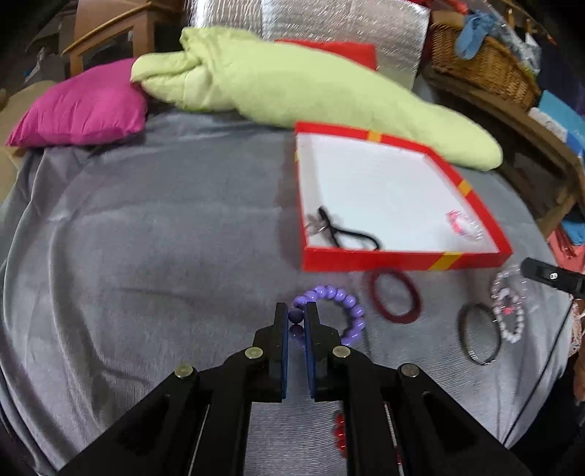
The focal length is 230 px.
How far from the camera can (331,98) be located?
1.028 ft

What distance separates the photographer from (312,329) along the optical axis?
0.094 meters

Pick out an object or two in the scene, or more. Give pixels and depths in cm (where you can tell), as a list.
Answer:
- green duvet (292, 84): 29.5 cm
- wicker basket (482, 62)
- black hair tie (347, 233)
- pink bead bracelet (462, 225)
- red bead bracelet (339, 432)
- dark red bangle (396, 300)

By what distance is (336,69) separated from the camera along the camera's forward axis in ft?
0.953

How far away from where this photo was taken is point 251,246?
19.3 cm

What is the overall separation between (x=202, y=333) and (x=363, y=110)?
15.97 inches

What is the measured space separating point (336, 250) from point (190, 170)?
0.232m

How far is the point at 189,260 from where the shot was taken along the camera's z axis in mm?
177

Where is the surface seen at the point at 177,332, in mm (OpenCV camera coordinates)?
(-81, 57, 136)

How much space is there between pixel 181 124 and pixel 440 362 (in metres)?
0.531

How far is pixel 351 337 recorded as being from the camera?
14.2 centimetres

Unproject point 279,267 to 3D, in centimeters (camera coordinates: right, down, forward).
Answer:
(-1.0, 1.3, 18.1)

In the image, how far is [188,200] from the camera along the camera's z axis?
0.743 ft

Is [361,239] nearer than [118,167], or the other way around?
[361,239]

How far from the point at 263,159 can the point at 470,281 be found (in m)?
0.299

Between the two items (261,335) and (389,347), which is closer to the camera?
(261,335)

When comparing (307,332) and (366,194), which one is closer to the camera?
(307,332)

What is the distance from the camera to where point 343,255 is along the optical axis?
163 mm
